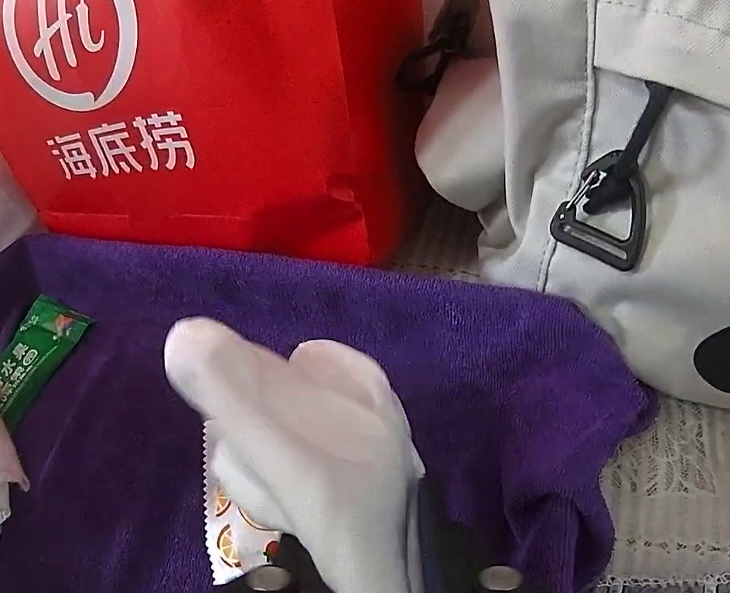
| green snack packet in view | 1. |
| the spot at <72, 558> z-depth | 0.144 metres. |
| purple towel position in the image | <297, 319> |
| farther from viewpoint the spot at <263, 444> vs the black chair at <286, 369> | Black chair not found. |
